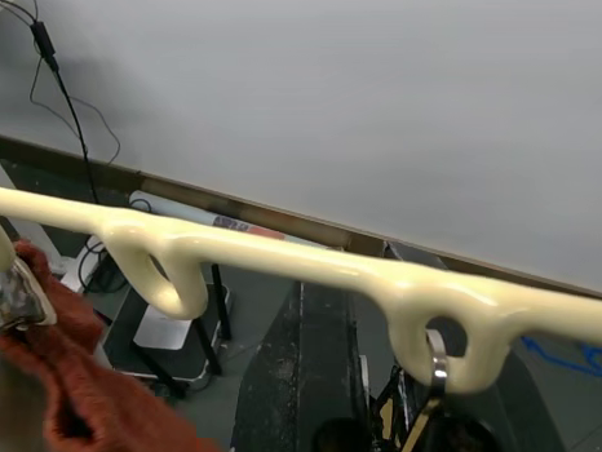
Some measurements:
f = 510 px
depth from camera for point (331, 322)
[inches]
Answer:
3 in
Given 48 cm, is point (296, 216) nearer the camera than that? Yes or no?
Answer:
no
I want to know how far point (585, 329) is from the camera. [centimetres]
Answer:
6 cm
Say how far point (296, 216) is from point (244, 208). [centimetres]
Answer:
13 cm
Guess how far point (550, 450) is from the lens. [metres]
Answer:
0.06 m
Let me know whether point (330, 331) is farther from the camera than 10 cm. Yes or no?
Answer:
no
